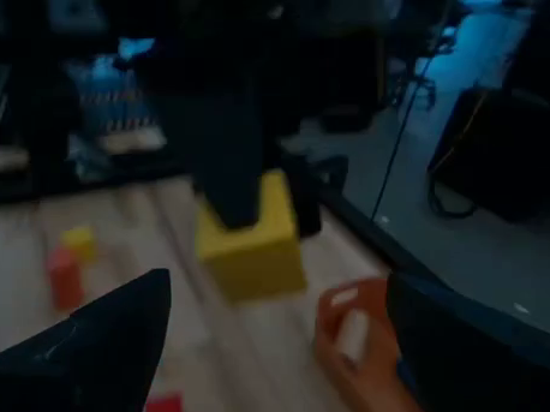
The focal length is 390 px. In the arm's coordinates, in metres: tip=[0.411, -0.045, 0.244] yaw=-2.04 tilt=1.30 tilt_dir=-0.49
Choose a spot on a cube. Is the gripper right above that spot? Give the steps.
Cube: at (249, 245)
Going straight down, the gripper lands: below the picture
Offset right in the picture ≈ -0.010 m
Offset up in the picture ≈ 0.012 m
Picture right, in the arm's axes = (cos(yaw), sin(yaw)) = (cos(-2.04), sin(-2.04)) = (-0.452, -0.892)
Picture up, in the arm's axes = (-sin(yaw), cos(yaw)) = (0.892, -0.452)
Move = offset right * picture right + offset up * picture up = -0.010 * (-0.452, -0.892) + 0.012 * (0.892, -0.452) = (0.015, 0.003) m
Target = tip + move = (0.411, -0.045) + (0.015, 0.003) = (0.426, -0.042) m
Distance to move = sqrt(0.015^2 + 0.003^2) = 0.015 m
Lined up (within 0.02 m)? 0.015 < 0.02, so yes
